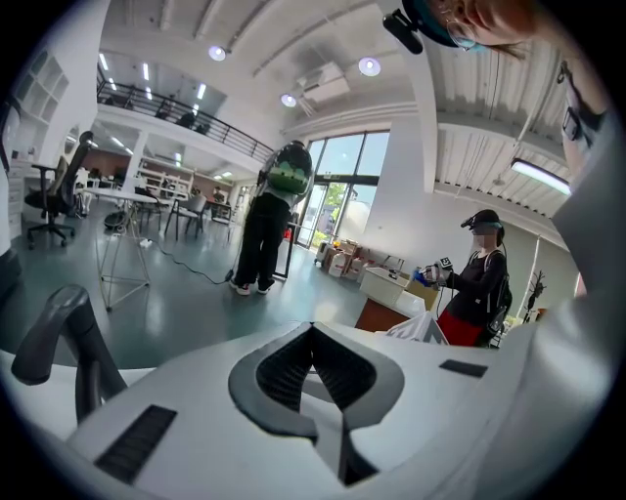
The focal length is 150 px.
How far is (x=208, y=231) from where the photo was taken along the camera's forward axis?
3045 millimetres

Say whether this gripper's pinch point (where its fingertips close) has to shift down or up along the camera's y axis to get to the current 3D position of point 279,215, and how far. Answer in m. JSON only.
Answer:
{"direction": "up", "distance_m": 0.320}

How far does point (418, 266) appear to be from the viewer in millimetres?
2790

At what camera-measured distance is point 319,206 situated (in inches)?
197.11

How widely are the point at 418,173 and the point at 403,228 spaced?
55.21 inches

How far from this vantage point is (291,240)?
74.73 inches

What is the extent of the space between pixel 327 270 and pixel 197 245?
2559 millimetres

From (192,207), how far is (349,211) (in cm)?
388.1

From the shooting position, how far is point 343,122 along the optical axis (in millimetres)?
4157

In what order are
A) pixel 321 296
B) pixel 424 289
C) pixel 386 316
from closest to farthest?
pixel 386 316, pixel 321 296, pixel 424 289

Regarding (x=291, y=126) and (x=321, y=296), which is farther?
(x=291, y=126)

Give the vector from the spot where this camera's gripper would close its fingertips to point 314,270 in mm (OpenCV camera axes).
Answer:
(97, 410, 2781)

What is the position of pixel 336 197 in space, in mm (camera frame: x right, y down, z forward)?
(899, -1620, 4598)

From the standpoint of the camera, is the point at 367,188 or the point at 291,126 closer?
the point at 367,188

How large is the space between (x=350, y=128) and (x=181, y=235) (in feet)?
18.734

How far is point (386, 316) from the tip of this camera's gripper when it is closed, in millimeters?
922

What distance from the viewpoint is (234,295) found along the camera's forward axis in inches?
48.21

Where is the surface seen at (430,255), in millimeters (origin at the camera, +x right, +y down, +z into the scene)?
(2606, 167, 2644)

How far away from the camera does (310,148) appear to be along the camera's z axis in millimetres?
5509

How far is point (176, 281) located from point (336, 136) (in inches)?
245.07

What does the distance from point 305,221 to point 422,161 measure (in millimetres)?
4004

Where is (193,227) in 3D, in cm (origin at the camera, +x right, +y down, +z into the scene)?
(-268.8, -47.9, 290.6)

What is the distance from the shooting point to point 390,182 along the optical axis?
325.9cm

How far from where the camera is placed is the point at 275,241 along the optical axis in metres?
1.284

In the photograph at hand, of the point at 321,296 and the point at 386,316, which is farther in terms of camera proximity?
the point at 321,296

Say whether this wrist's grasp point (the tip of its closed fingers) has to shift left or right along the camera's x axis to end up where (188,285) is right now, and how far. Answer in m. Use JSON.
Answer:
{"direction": "left", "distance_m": 1.062}

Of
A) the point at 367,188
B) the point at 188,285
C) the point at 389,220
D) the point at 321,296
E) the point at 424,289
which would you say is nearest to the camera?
the point at 188,285
